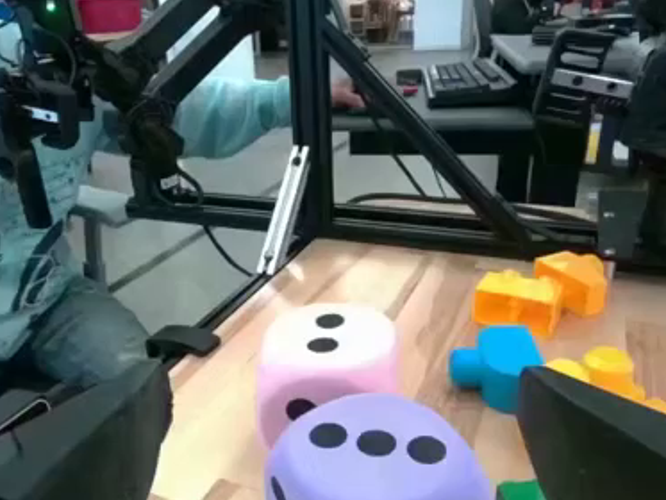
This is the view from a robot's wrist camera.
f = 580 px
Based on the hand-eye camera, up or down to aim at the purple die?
Shift down, then it points at the purple die.

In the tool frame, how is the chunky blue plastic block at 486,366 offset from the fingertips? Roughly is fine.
It's 12 centimeters to the right, 13 centimeters down and 24 centimeters forward.

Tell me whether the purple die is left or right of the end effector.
Going by the photo, right.

